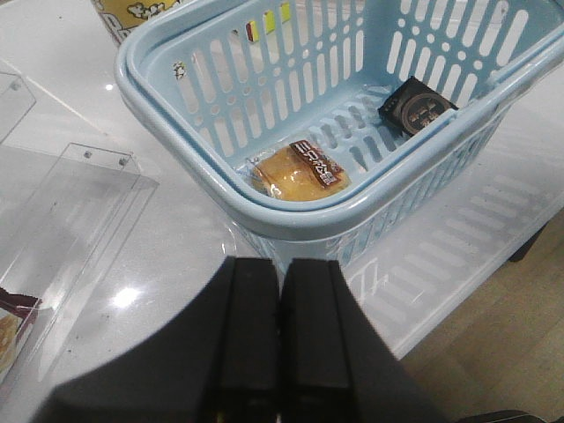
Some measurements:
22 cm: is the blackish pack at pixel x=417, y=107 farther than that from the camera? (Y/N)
Y.

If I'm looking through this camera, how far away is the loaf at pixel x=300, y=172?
40.2 cm.

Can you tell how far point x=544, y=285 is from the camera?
118.9 cm.

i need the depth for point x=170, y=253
43.1 cm.

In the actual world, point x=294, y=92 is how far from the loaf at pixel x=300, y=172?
10.8 cm.

